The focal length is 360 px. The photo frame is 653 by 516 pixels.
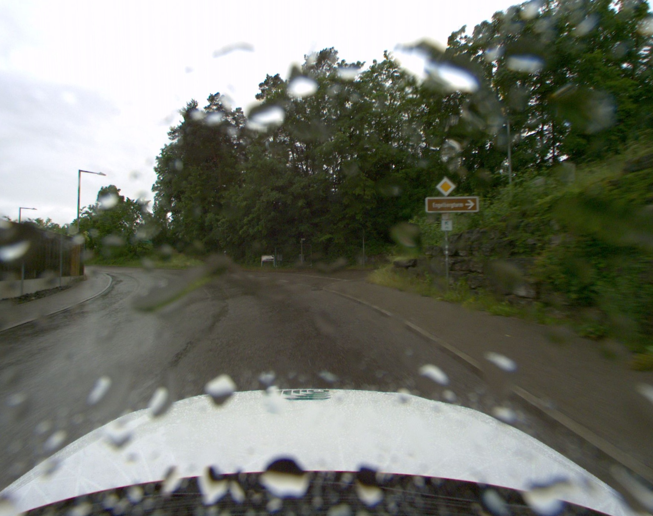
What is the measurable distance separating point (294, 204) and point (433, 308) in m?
21.8

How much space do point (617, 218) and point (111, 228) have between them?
52463mm

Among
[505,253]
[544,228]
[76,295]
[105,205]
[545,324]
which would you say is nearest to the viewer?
[545,324]

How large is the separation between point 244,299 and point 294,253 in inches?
750

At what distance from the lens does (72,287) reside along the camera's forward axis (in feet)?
49.0

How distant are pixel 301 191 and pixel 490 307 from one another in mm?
27053

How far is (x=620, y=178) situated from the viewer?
6.45 m

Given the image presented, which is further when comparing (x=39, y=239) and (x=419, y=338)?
(x=39, y=239)

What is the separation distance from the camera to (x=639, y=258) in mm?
5634

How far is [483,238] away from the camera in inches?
414

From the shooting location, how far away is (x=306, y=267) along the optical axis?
30.2 meters

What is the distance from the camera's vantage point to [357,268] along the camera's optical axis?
27957mm

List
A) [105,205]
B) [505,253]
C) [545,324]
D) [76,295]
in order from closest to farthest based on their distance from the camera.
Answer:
[545,324] < [505,253] < [76,295] < [105,205]

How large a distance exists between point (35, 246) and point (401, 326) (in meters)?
14.2

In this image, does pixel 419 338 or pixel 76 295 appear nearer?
pixel 419 338

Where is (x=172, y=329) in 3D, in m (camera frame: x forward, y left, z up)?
(7.16, 3.23, -1.47)

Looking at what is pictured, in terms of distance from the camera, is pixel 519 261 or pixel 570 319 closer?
pixel 570 319

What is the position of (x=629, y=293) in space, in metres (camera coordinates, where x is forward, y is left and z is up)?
(5.54, -4.29, -0.50)

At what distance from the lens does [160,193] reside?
2010 inches

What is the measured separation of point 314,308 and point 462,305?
387 centimetres

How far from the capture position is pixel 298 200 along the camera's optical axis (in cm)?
2952

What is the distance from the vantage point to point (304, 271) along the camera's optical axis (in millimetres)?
27797

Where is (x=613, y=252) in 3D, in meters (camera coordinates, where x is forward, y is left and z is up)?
(6.21, -4.58, 0.10)
